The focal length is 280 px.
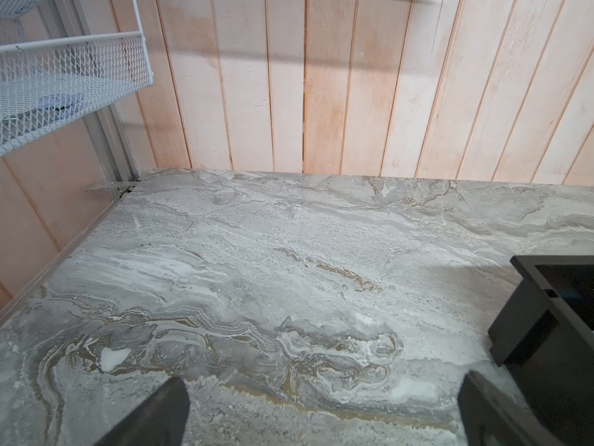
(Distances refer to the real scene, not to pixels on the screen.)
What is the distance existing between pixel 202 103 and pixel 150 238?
0.20 metres

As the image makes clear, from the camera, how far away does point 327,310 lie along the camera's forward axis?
9.89 inches

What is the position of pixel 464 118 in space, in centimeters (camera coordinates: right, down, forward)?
(26.0, -15.2, 41.0)

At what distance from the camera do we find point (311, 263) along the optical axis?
0.30 metres

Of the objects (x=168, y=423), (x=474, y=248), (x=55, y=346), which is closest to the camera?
(x=168, y=423)

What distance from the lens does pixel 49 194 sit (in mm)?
355

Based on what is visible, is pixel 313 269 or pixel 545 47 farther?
pixel 545 47

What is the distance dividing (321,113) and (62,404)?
1.285ft

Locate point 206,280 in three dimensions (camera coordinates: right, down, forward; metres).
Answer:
(-0.087, 0.053, 0.281)

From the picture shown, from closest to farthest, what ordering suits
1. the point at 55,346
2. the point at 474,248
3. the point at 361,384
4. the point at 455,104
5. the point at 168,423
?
the point at 168,423
the point at 361,384
the point at 55,346
the point at 474,248
the point at 455,104

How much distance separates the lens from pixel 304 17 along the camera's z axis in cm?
35.5

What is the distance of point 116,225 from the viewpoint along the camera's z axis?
349 millimetres

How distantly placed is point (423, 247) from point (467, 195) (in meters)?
0.16

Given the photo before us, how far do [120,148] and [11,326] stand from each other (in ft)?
0.87

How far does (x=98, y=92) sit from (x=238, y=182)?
0.607ft

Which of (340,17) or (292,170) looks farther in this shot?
(292,170)

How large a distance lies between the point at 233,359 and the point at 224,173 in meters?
0.30

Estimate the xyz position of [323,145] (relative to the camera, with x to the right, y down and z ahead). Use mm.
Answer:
(44, -113, 436)

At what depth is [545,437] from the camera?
5.9cm

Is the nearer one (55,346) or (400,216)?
(55,346)

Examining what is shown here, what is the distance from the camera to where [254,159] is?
0.45 meters

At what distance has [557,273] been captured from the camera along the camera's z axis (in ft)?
0.60

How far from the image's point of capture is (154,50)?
1.257 feet
